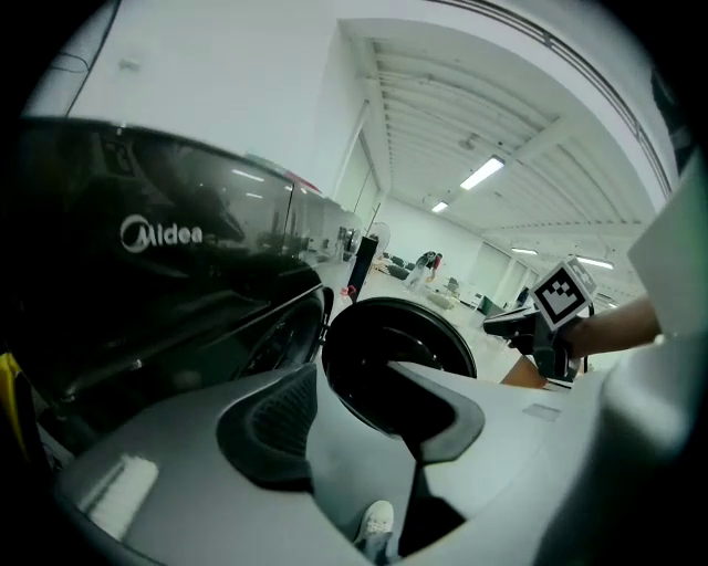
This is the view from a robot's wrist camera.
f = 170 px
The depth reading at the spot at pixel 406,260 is 18.8 feet.
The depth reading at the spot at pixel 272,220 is 0.4 feet.
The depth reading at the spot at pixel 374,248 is 7.2 feet.
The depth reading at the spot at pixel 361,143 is 7.3 feet.
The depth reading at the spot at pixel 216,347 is 0.4 feet.
